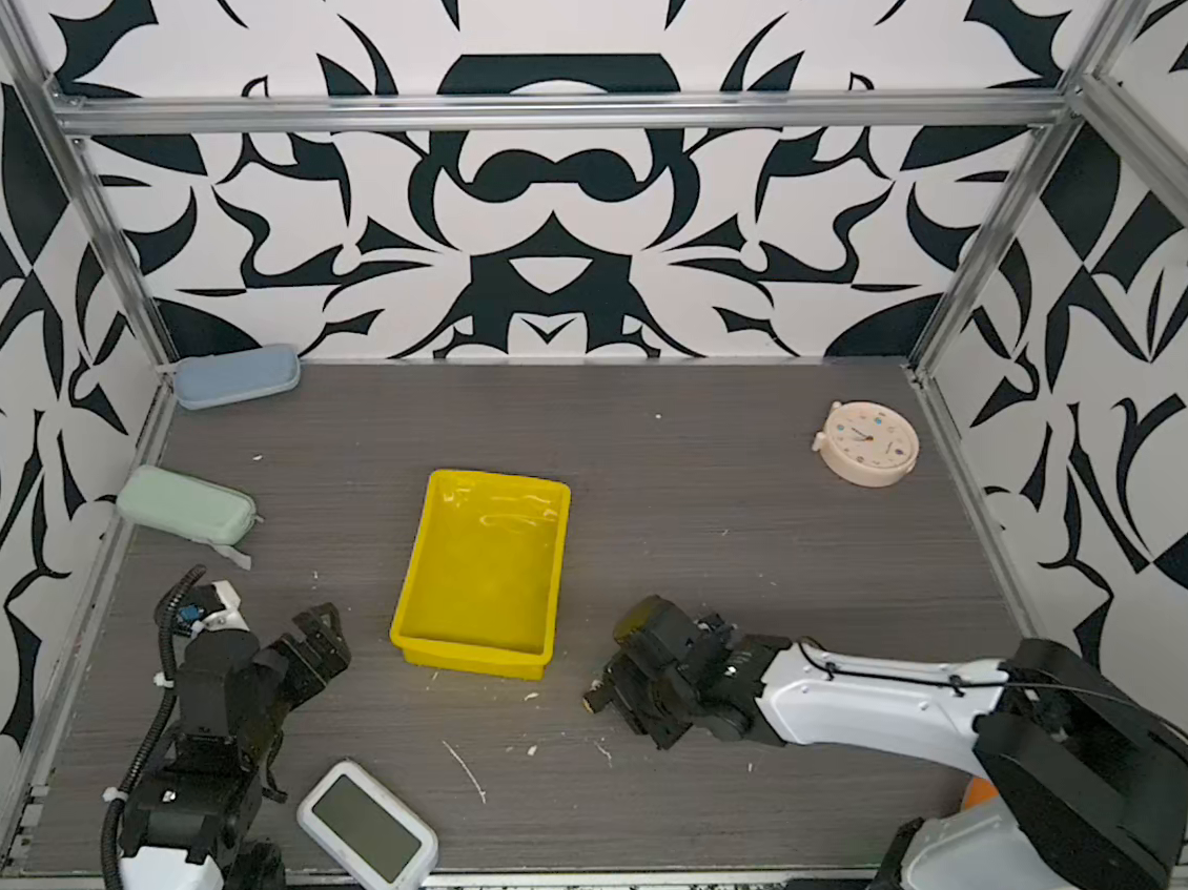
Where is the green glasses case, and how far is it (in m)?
(162, 498), 1.041 m
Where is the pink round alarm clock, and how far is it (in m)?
(864, 445), 1.100 m
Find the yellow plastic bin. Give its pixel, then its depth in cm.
(482, 587), 97.3 cm
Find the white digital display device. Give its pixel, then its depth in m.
(392, 855), 0.757 m
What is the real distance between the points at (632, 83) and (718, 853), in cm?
86.8
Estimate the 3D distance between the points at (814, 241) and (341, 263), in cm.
67.3
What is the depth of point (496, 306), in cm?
119.9
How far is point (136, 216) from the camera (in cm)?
107.5
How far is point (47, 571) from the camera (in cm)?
97.1
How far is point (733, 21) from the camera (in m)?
0.89
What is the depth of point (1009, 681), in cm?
49.0
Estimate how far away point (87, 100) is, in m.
0.95
